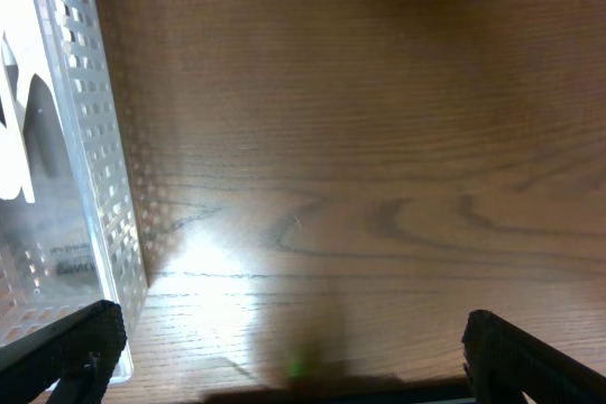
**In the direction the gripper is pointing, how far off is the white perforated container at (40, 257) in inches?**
6.8 inches

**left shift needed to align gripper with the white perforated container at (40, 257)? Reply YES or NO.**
YES

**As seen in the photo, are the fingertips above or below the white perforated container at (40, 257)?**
below

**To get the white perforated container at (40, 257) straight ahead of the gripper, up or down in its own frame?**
down

